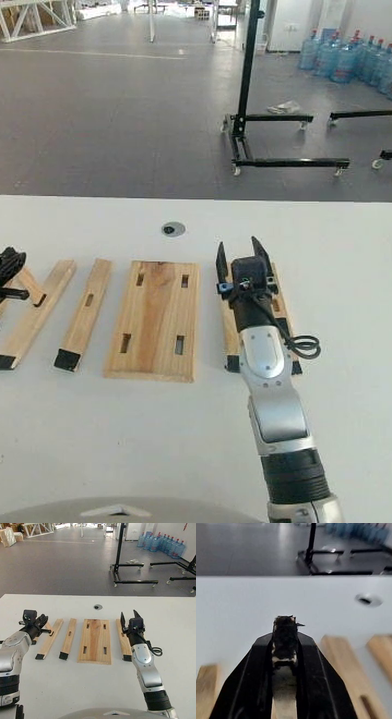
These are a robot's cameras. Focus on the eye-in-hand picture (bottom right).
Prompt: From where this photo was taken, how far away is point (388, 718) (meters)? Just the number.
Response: 0.153

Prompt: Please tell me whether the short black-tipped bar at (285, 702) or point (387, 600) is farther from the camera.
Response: point (387, 600)

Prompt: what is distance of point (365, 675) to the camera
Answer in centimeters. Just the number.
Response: 19.0

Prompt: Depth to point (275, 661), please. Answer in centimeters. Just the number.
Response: 6.4

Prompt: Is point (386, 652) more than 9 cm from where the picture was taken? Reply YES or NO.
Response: YES

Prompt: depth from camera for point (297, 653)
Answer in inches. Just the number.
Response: 2.7

